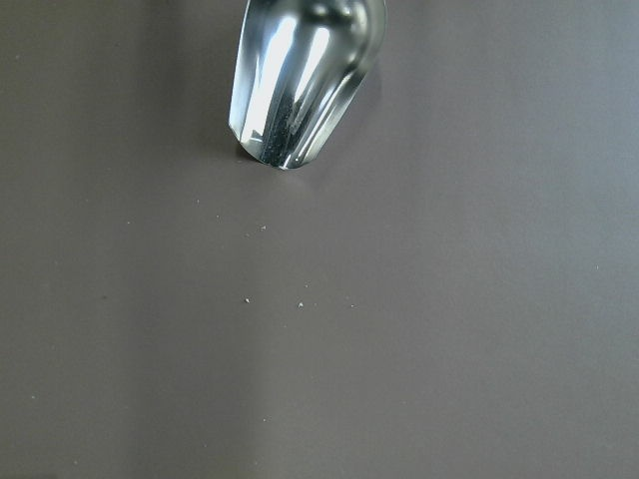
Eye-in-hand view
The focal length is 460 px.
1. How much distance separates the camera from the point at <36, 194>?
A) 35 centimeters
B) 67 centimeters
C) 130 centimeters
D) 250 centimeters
A) 35 centimeters
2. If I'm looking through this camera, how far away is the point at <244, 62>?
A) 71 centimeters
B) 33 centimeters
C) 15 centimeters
B) 33 centimeters
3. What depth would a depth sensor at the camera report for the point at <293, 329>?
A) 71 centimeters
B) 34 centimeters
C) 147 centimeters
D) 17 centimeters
B) 34 centimeters
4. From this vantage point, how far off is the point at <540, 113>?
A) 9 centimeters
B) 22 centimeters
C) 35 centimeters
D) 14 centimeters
C) 35 centimeters
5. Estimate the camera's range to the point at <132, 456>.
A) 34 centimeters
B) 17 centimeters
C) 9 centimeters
A) 34 centimeters
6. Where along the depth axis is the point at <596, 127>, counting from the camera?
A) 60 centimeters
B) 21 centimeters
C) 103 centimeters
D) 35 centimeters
D) 35 centimeters
